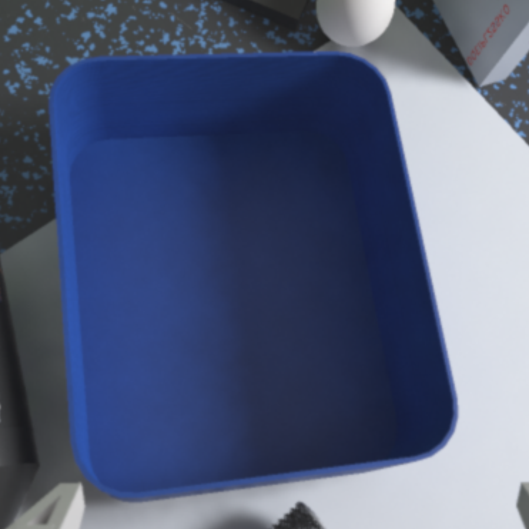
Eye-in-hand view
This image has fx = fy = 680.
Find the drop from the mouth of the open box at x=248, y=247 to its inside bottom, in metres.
About 0.059 metres
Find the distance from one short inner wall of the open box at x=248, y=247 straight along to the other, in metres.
About 0.170 metres
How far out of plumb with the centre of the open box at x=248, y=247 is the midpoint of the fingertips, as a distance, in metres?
About 0.094 metres
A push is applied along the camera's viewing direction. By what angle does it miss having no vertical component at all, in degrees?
About 67°
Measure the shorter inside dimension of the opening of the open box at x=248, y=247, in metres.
About 0.138 metres
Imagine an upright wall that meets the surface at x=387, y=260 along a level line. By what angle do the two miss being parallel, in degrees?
About 0°
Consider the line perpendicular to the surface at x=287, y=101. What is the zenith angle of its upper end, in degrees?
About 90°
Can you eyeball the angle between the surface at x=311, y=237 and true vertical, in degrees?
About 90°
